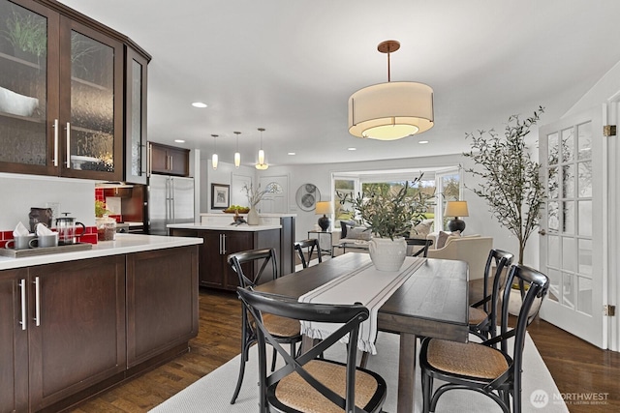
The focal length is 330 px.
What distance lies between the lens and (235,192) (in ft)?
28.7

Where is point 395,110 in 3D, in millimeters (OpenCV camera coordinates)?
(539, -603, 2049)

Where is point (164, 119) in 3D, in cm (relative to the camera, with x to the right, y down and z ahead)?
(-194, -116, 434)

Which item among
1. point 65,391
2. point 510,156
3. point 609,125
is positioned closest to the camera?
point 65,391

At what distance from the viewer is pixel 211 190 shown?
7.83 m

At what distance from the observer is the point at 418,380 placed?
2.19m

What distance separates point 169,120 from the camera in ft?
14.4

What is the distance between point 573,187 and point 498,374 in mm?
2607

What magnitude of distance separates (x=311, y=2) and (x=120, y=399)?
262 centimetres

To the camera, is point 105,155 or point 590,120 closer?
point 105,155

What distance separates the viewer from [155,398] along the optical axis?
6.59 ft

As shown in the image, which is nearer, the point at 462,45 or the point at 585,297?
the point at 462,45

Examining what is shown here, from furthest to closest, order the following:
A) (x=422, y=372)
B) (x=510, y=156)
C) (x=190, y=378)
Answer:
(x=510, y=156)
(x=190, y=378)
(x=422, y=372)

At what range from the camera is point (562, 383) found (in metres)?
2.18

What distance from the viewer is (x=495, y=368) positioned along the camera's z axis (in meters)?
1.47

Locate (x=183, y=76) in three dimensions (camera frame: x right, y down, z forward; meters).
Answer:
(-1.13, -1.16, 2.91)

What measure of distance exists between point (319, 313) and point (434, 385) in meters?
1.63

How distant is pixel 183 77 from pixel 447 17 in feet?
7.19

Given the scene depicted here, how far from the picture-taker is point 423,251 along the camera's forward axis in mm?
3215

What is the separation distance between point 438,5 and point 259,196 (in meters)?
7.45

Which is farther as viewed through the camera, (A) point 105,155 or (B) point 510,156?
(B) point 510,156

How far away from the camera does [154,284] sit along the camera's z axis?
235 centimetres

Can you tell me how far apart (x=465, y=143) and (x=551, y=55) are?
142 inches
